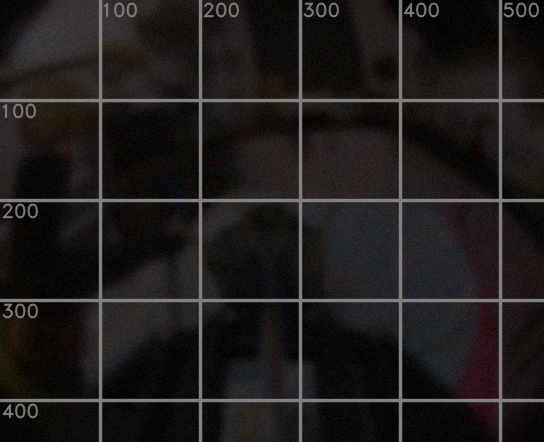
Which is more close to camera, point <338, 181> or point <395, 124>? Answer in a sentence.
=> Between point <338, 181> and point <395, 124>, the lens is nearest to point <395, 124>.
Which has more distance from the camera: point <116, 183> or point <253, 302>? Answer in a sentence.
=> Of point <253, 302> and point <116, 183>, the one farther from the camera is point <116, 183>.
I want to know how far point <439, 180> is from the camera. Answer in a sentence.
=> Along the camera's viewing axis, point <439, 180> is 1.8 feet out.
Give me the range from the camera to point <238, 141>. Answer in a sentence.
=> The depth of point <238, 141> is 5.5 feet.
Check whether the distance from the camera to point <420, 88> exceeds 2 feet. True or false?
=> true
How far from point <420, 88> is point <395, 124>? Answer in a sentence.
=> In the real scene, point <395, 124> and point <420, 88> are separated by 2.2 feet, point to point.
